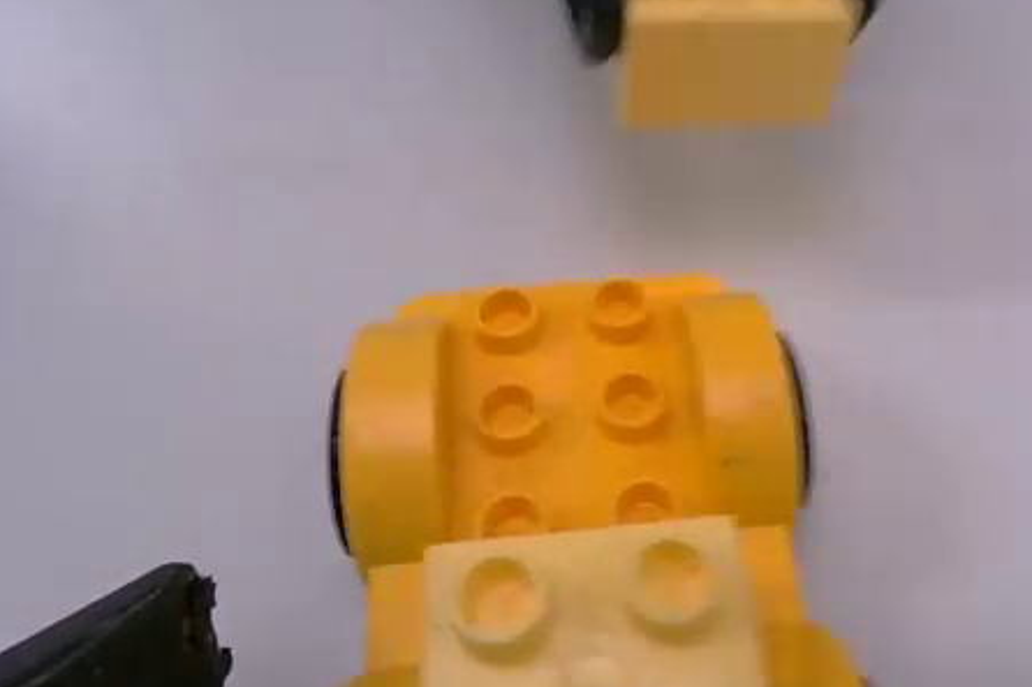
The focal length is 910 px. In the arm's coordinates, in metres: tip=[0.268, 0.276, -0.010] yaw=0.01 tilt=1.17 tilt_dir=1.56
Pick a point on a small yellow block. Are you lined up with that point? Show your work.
Small yellow block: pixel (595, 683)
Spot straight below the gripper: (655, 611)
Offset right in the image ≈ -0.005 m
Offset up in the image ≈ -0.010 m
Image right, in the arm's axes = (cos(yaw), sin(yaw)) = (cos(0.01), sin(0.01)) = (1.000, 0.010)
Image up, in the arm's axes = (-sin(yaw), cos(yaw)) = (-0.010, 1.000)
Move = offset right × image right + offset up × image up = -0.005 × (1.000, 0.010) + (-0.010) × (-0.010, 1.000) = (-0.005, -0.010) m
New position = tip + move = (0.268, 0.276) + (-0.005, -0.010) = (0.263, 0.266) m
Distance to move = √((-0.005)² + (-0.010)²) = 0.011 m
Lined up (within 0.02 m)? 0.011 < 0.02, so yes
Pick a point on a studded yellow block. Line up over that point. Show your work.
Studded yellow block: pixel (741, 3)
Spot straight below the gripper: (655, 611)
Offset right in the image ≈ 0.012 m
Offset up in the image ≈ 0.075 m
Image right, in the arm's axes = (cos(yaw), sin(yaw)) = (cos(0.01), sin(0.01)) = (1.000, 0.010)
Image up, in the arm's axes = (-sin(yaw), cos(yaw)) = (-0.010, 1.000)
Move = offset right × image right + offset up × image up = 0.012 × (1.000, 0.010) + 0.075 × (-0.010, 1.000) = (0.011, 0.075) m
New position = tip + move = (0.268, 0.276) + (0.011, 0.075) = (0.279, 0.351) m
Distance to move = √(0.011² + 0.075²) = 0.076 m
Lined up before the move (within 0.02 m)? 0.076 ≥ 0.02, so no
